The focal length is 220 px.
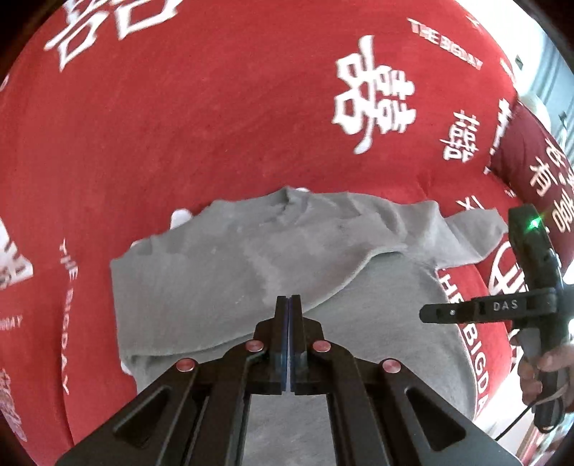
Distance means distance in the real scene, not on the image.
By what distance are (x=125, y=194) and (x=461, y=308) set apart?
421 millimetres

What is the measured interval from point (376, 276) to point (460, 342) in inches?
6.52

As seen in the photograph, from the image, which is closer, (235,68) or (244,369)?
(244,369)

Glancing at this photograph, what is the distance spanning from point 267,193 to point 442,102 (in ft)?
1.465

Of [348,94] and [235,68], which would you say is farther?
[348,94]

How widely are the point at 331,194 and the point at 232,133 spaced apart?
19.6 centimetres

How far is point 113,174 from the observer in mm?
223

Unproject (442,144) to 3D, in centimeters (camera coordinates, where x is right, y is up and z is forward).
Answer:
(38.0, 24.6, 40.8)

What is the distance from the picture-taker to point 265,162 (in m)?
0.308

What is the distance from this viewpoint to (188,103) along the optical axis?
210mm

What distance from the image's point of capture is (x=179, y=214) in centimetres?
31.7

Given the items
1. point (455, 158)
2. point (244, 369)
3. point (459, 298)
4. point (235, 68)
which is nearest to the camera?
point (244, 369)

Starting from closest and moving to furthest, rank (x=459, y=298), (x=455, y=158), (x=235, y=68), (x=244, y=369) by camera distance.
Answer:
1. (x=244, y=369)
2. (x=235, y=68)
3. (x=459, y=298)
4. (x=455, y=158)

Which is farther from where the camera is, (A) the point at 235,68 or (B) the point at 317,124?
(B) the point at 317,124

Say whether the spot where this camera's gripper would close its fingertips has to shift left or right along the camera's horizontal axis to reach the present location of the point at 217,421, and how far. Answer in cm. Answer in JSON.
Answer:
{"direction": "left", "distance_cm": 1.8}

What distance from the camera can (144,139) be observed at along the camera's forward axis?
0.706ft

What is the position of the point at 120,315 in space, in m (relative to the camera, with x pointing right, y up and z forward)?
(-0.219, -0.093, 0.215)

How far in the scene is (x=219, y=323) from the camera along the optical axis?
0.227 metres

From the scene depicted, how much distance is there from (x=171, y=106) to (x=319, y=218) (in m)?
0.266

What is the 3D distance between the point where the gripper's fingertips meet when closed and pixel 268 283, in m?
0.136

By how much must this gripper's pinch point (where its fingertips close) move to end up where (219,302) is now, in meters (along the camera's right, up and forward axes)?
(-0.080, -0.033, 0.112)

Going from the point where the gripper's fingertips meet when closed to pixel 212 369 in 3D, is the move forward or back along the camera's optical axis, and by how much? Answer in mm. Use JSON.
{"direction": "back", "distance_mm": 62}

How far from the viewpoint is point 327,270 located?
281 mm

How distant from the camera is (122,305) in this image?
0.224 meters

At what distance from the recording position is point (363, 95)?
27.8 centimetres

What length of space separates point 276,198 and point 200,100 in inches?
7.70

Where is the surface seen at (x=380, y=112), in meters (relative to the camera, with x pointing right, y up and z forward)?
(0.153, 0.221, 0.302)
